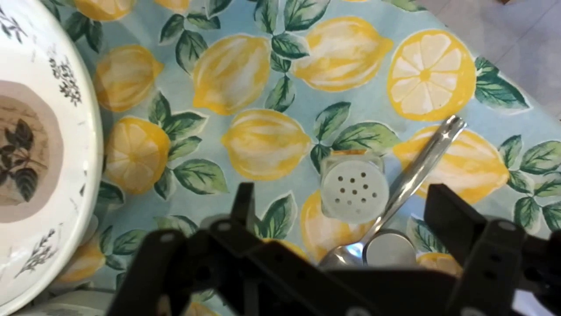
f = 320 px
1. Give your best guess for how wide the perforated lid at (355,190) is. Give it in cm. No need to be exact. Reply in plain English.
About 4cm.
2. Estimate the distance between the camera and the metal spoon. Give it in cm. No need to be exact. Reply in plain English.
Estimated at 28cm.
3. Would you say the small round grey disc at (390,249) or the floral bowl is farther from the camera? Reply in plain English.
I think the floral bowl.
